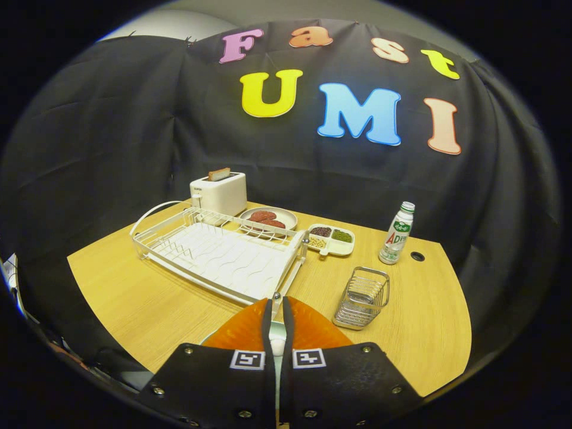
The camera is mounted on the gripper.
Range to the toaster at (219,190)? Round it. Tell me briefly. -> Close to 60 cm.
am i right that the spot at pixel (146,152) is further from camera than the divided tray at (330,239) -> Yep.
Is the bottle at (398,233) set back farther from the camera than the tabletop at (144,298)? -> Yep.
